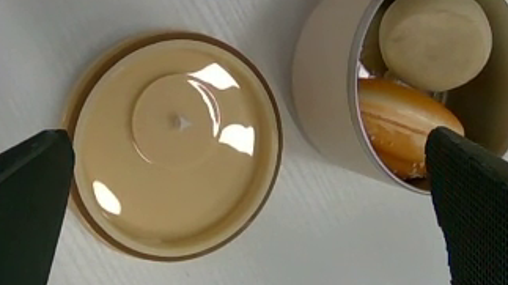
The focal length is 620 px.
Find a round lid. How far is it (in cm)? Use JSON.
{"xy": [173, 118], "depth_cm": 30.0}
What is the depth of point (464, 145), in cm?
12.9
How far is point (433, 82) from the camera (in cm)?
33.5
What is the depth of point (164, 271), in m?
0.311
